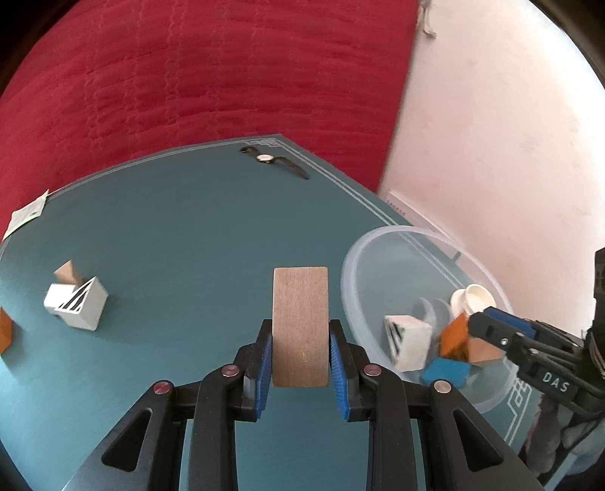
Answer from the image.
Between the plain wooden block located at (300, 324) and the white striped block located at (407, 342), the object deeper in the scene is the white striped block.
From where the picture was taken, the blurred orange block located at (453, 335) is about 6.8 inches away.
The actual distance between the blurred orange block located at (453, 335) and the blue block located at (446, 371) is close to 1.3 inches.
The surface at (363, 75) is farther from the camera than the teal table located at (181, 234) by 11.5 inches.
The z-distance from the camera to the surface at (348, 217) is 12.6 inches.
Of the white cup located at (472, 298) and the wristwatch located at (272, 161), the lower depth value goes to the white cup.
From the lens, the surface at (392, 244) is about 10.2 inches away.
